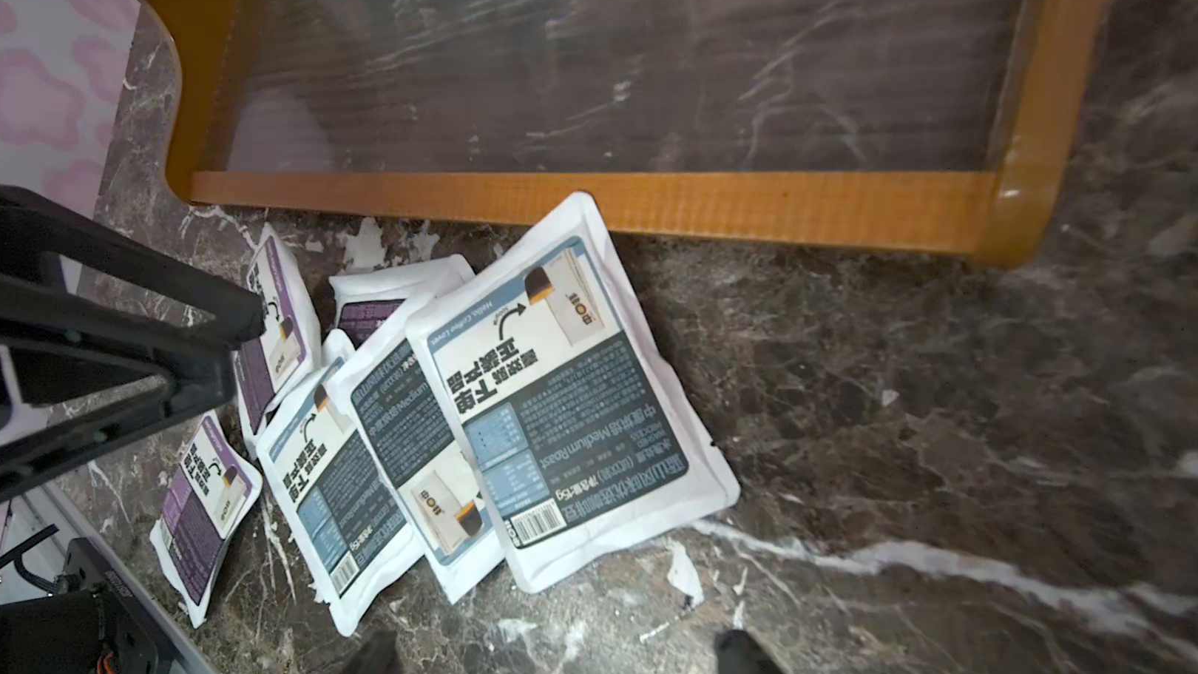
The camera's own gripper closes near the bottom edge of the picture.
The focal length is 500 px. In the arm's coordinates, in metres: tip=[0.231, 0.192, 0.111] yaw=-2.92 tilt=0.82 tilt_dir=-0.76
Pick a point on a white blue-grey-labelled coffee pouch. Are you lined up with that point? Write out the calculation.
White blue-grey-labelled coffee pouch: at (582, 435)
Spot straight below the gripper: (700, 575)
Offset right in the image ≈ -0.037 m
Offset up in the image ≈ 0.047 m
Image right, in the arm's axes = (cos(yaw), sin(yaw)) = (cos(-2.92), sin(-2.92)) = (-0.976, -0.220)
Image up, in the arm's axes = (-sin(yaw), cos(yaw)) = (0.220, -0.976)
Move = offset right * image right + offset up * image up = -0.037 * (-0.976, -0.220) + 0.047 * (0.220, -0.976) = (0.046, -0.038) m
New position = tip + move = (0.231, 0.192) + (0.046, -0.038) = (0.277, 0.154) m
Length of the move = sqrt(0.046^2 + (-0.038)^2) = 0.060 m
Lined up (within 0.02 m)? 0.060 >= 0.02, so no
